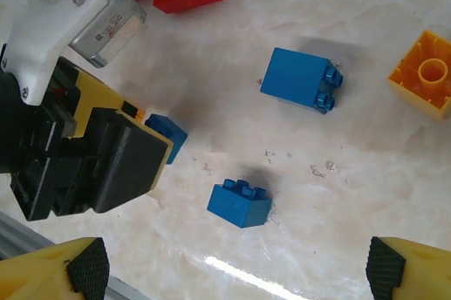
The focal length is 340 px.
Question: Along the camera's axes, how far is it from the small blue brick near (x=245, y=206) to the orange lego near (x=431, y=78) in each of left/right, up/down and forward/back? Measure in cm.
Answer: right: 9.7 centimeters, up: 7.7 centimeters, back: 4.3 centimeters

Question: Does a forward move of 8 centimeters leave the gripper's fingertips short of the larger blue block near (x=299, y=78)? Answer yes or no.
Answer: yes

Question: The larger blue block near (x=299, y=78) is fixed in place; which horizontal direction should the orange lego near (x=431, y=78) be shifted to reach it?
Answer: left

Question: is the small blue brick near (x=245, y=206) down or up from the larger blue block near (x=299, y=78) in the frame
Answer: down

